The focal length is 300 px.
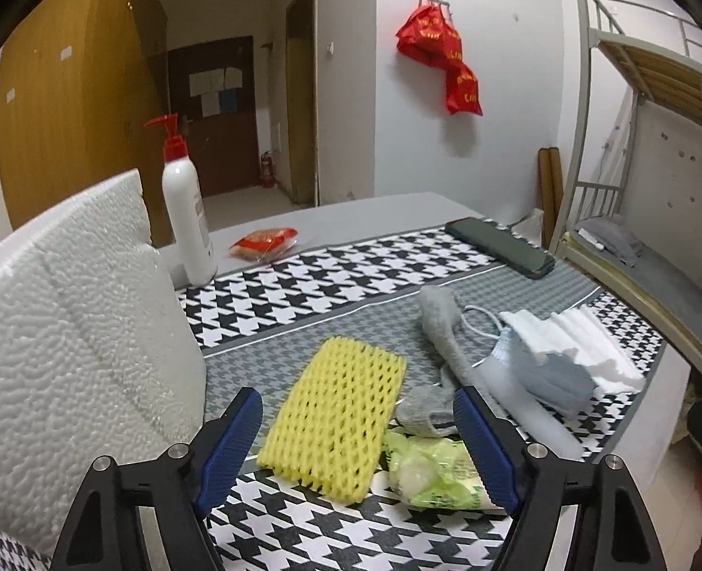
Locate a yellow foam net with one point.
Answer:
(335, 413)

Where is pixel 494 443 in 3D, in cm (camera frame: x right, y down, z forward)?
(4.3, 4.6, 7.2)

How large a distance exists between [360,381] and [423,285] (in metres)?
0.16

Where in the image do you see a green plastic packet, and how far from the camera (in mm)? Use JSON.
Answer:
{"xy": [437, 475], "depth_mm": 119}

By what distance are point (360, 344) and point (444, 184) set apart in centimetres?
151.4

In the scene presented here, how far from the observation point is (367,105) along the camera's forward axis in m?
1.20

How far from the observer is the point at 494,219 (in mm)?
1819

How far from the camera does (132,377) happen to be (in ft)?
0.34

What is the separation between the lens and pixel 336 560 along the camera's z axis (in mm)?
104

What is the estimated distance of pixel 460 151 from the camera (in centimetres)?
143.5

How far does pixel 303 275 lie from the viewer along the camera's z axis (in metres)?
0.33

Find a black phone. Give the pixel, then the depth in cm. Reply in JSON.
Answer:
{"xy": [499, 247], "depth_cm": 36.4}

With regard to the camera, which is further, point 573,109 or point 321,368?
point 573,109

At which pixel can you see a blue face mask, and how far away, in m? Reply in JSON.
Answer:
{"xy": [547, 374], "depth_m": 0.168}

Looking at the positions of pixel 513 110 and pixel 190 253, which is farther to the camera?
pixel 513 110

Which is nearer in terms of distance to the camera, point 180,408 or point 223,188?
point 180,408

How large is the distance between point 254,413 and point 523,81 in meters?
2.15

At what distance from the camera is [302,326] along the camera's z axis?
261 millimetres

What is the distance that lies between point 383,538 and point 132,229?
0.709ft

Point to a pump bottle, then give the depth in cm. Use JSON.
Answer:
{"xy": [186, 215], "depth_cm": 27.2}

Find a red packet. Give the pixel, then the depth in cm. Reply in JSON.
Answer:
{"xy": [265, 242], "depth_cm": 35.3}

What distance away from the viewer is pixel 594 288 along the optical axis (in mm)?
307

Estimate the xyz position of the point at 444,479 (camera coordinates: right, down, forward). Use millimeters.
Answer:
(46, 95, 118)
